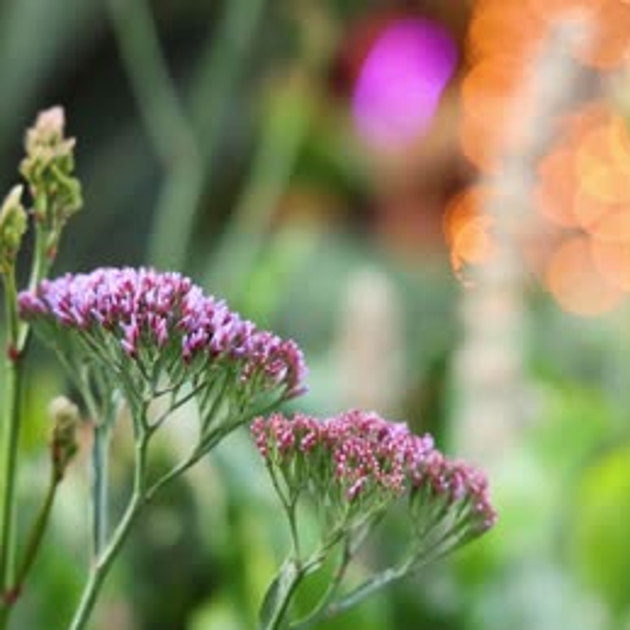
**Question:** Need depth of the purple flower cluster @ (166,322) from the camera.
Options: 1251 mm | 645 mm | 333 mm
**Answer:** 645 mm

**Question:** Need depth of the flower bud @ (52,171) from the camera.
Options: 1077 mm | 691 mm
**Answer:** 691 mm

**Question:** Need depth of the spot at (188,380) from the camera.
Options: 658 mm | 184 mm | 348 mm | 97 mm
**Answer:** 658 mm

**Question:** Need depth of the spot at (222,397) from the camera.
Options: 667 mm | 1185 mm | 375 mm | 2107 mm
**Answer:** 667 mm

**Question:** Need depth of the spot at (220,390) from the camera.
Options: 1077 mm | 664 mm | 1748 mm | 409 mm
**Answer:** 664 mm

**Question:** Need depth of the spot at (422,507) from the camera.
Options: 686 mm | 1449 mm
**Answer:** 686 mm

